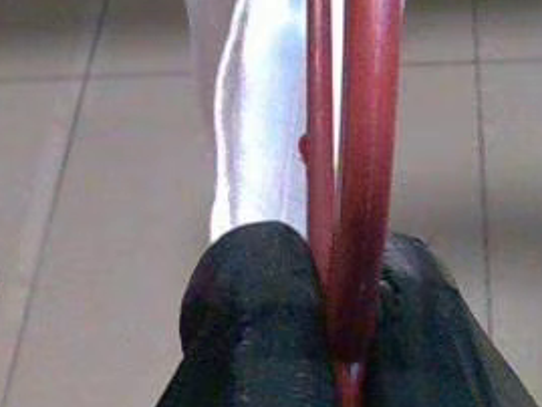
[request] Report the depth value at the spot at pixel x=230, y=248.
(1) 8.2 centimeters
(2) 28.0 centimeters
(3) 18.6 centimeters
(4) 12.4 centimeters
[reply] 1
[request] For the spot at pixel x=15, y=275 and the spot at pixel x=264, y=37, which is farther from the camera?
(1) the spot at pixel x=264, y=37
(2) the spot at pixel x=15, y=275
[reply] 2
[request] Is the distance from the camera to the spot at pixel x=79, y=45 smaller than the distance from the camera to the spot at pixel x=13, y=371?
(1) Yes
(2) No
[reply] 2
[request] which one closer to camera, the spot at pixel x=226, y=256 or the spot at pixel x=93, y=214?
(1) the spot at pixel x=226, y=256
(2) the spot at pixel x=93, y=214
[reply] 1
[request] dist the spot at pixel x=15, y=275 to the spot at pixel x=79, y=45?
(1) 19.2 centimeters
(2) 35.3 centimeters
[reply] 2
[request] Estimate how far the spot at pixel x=226, y=256 lies from the spot at pixel x=93, y=214 in the physical scene.
(1) 51.2 centimeters
(2) 95.9 centimeters
[reply] 2
